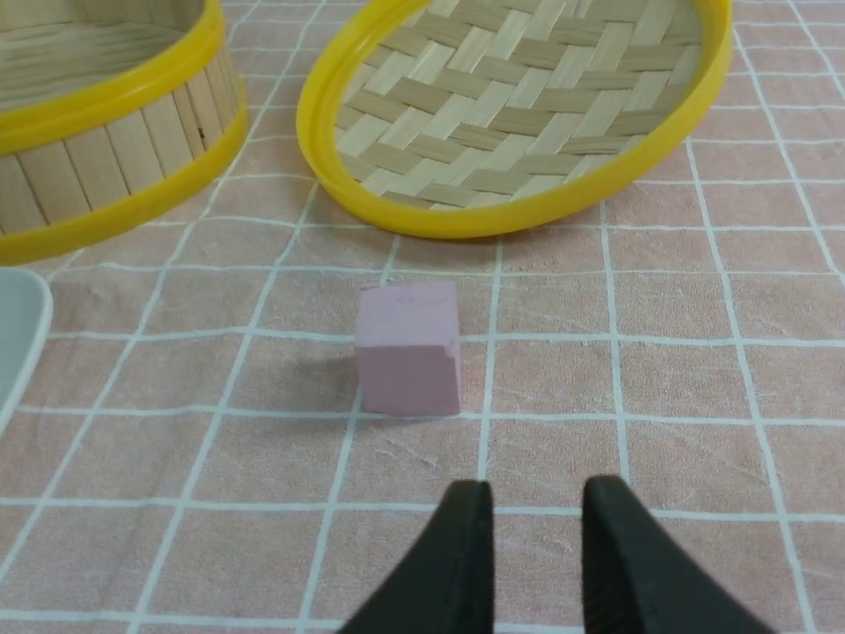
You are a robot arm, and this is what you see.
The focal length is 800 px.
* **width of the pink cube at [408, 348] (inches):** 1.4
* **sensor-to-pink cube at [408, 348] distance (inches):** 10.6
